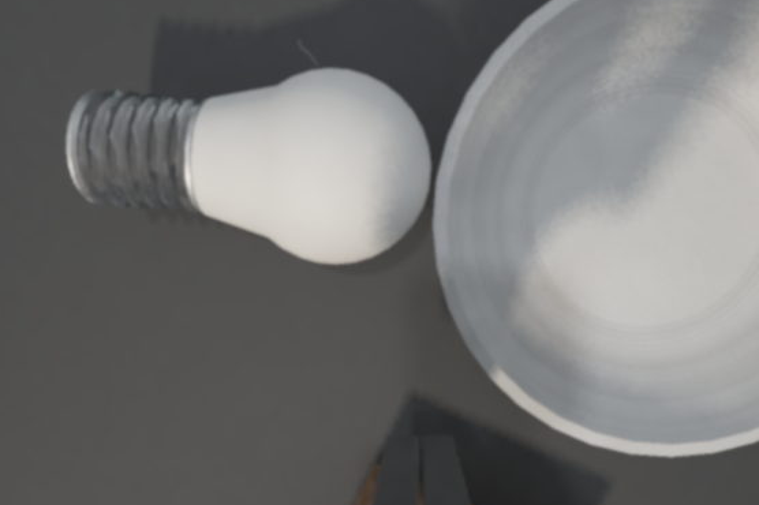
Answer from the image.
1. Give me the fingertip distance to the bulb. A rough figure will do.
7 cm
2. how far to strafe and how far to raise or lower to aim at the bowl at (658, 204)
A rough figure will do.
right by 6 cm and up by 5 cm
3. If I want the fingers aimed exactly at point (27, 260), how do I shift them without going forward? A rough figure will do.
left by 11 cm and up by 4 cm
4. How far ahead, along the approach direction, is the bowl from the gripper fingers? A rough figure will do.
4 cm
5. How far from the tips of my gripper is point (449, 223)? A rough figure will do.
5 cm
6. Point (27, 260) is how far from the camera? A rough figure will do.
15 cm
